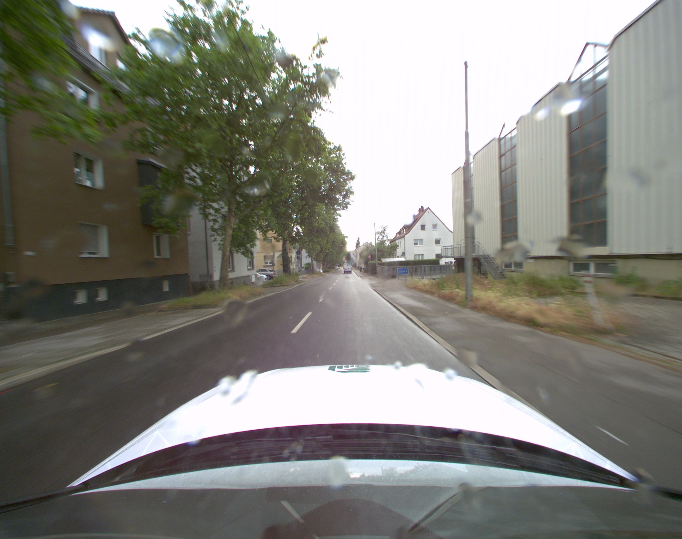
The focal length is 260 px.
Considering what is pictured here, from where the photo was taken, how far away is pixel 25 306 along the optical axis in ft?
30.0

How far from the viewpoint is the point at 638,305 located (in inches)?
301

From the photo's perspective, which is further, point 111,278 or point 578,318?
point 111,278

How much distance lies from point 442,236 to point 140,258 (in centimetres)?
4480

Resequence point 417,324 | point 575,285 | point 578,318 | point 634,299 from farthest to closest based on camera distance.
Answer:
1. point 575,285
2. point 634,299
3. point 417,324
4. point 578,318

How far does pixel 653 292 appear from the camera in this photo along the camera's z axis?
9168 millimetres

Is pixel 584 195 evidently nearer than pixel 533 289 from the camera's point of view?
No

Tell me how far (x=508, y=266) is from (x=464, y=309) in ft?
44.5

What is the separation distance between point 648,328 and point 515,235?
14.2 m

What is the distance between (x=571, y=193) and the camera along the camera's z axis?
13.2 metres

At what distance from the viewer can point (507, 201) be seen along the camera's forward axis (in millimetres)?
18468

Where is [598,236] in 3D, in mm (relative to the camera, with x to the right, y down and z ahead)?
(11696, -1420, 11785)

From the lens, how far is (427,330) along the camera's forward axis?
6.12m

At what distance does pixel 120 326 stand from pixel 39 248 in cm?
561

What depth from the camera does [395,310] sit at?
9.55m

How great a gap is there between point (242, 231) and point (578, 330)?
16546mm

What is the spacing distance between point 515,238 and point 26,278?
24.9 metres

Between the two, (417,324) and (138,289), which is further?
(138,289)

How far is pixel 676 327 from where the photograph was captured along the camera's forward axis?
17.0 ft

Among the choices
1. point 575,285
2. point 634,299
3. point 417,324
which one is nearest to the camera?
point 417,324

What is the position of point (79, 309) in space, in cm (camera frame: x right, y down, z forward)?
(-1135, 174, 1089)

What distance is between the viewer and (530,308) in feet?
21.3

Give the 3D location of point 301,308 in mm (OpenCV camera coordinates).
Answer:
(-1708, 1559, 9849)
